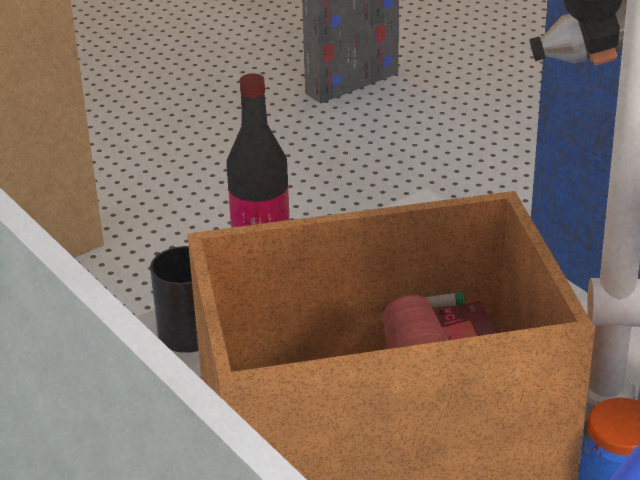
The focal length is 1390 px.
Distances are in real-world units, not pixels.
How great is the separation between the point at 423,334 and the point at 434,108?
2.159 metres

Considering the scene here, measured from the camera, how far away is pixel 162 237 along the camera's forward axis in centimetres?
311.6

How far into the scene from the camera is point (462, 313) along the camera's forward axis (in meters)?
1.589

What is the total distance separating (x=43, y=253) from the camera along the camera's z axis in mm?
998

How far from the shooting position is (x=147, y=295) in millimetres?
2940

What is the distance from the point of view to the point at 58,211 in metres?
2.972

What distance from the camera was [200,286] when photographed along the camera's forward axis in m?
1.469

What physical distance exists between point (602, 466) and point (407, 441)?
20.9 centimetres

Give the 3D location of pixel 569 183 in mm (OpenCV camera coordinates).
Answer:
(380, -86, 2119)

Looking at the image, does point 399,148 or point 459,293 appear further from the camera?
point 399,148

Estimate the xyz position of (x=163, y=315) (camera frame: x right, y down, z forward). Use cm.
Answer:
(-19.1, 9.2, 170.3)

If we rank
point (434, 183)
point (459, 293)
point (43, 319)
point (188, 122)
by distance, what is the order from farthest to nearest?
point (188, 122) → point (434, 183) → point (459, 293) → point (43, 319)

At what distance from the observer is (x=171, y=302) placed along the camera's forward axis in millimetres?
1683

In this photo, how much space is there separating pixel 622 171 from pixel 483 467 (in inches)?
13.54

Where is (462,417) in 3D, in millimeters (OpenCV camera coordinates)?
(146, 182, 1430)

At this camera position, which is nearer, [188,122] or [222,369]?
[222,369]

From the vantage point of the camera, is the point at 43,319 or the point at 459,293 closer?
the point at 43,319

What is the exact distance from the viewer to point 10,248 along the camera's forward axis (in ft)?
3.409

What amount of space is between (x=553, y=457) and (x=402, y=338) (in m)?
0.210

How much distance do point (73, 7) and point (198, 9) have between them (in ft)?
1.223

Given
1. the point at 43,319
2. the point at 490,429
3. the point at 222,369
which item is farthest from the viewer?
the point at 490,429

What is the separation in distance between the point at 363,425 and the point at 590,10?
0.564 meters

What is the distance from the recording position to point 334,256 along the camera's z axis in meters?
1.592
